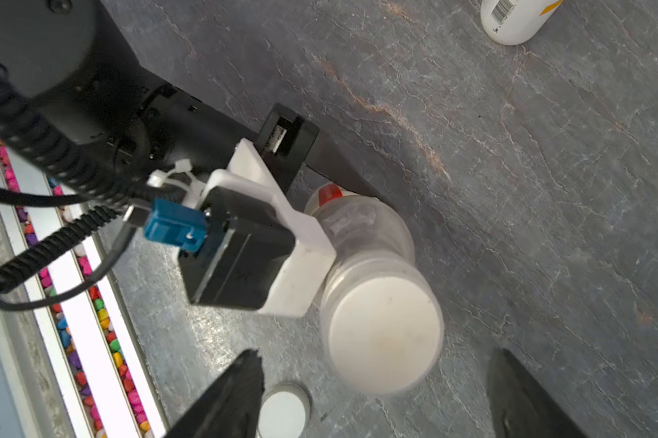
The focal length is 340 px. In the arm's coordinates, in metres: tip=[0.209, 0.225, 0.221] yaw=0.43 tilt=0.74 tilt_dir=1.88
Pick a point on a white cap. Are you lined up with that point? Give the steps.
White cap: at (380, 315)
Where the gripper would land, going straight down: (366, 357)
Offset right in the image ~ 0.004 m
Offset up in the image ~ 0.013 m
Image right, in the arm's axes = (cos(yaw), sin(yaw)) = (cos(0.43), sin(0.43)) = (0.909, 0.417)
Image up, in the arm's axes = (-sin(yaw), cos(yaw)) = (-0.417, 0.909)
Move = offset right * image right + offset up * image up = 0.004 * (0.909, 0.417) + 0.013 * (-0.417, 0.909) = (-0.002, 0.013) m
Target = tip + move = (0.209, 0.225) + (-0.002, 0.013) = (0.207, 0.238) m
Length of the move = sqrt((-0.002)**2 + 0.013**2) = 0.013 m
Lined up (within 0.02 m)? 0.013 < 0.02, so yes
